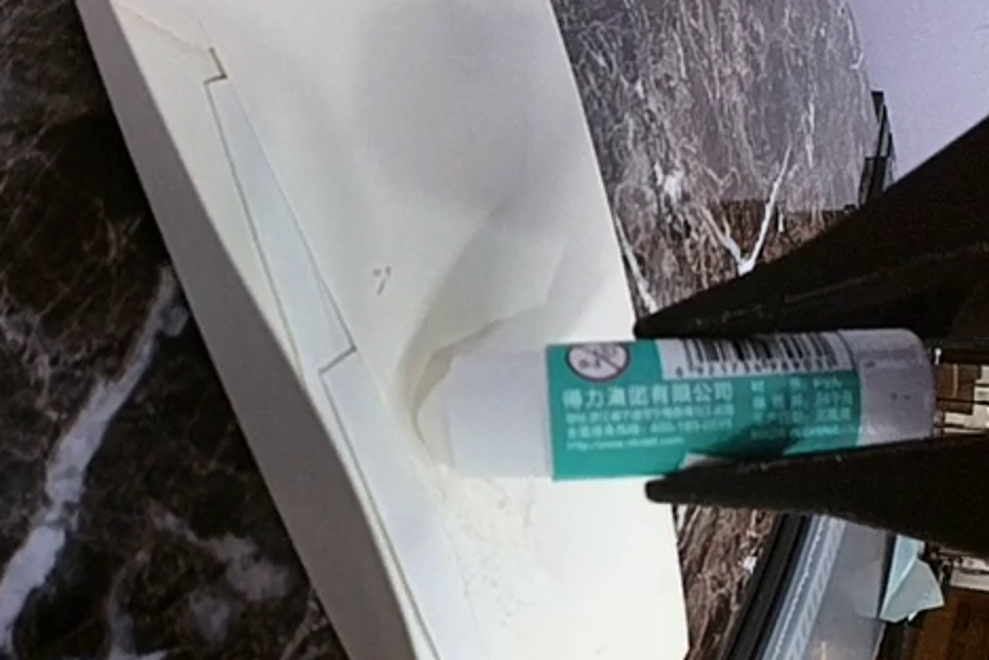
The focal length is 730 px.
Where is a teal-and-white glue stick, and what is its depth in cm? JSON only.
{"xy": [635, 408], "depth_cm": 10.6}
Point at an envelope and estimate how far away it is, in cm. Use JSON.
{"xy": [353, 123], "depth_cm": 11.0}
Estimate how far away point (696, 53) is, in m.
0.21
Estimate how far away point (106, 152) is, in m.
0.08
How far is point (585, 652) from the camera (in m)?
0.17
